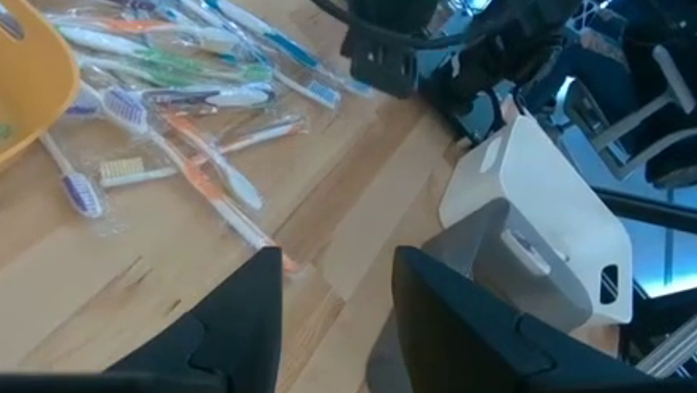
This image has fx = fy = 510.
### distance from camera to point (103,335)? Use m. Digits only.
0.280

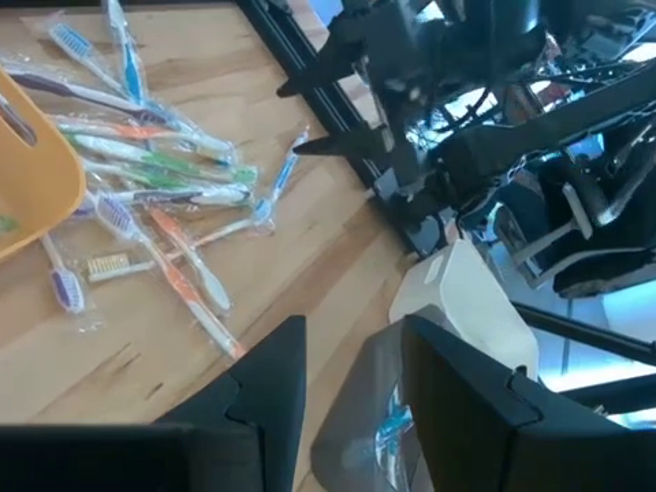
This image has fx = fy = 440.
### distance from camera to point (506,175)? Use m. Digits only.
0.528

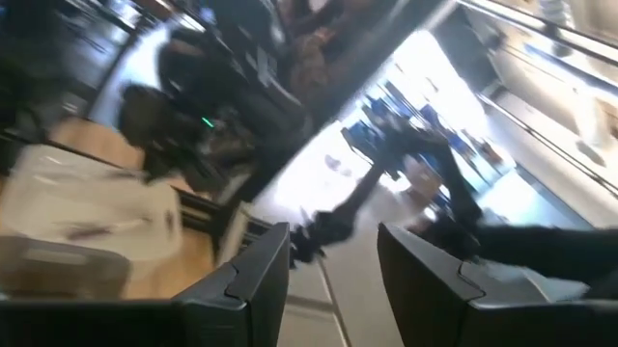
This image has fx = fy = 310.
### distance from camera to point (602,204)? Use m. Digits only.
3.296

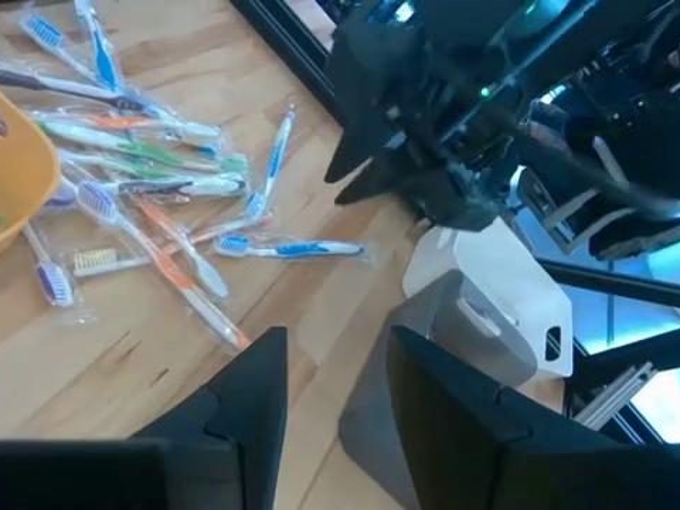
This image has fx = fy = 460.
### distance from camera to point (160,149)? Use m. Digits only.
0.381

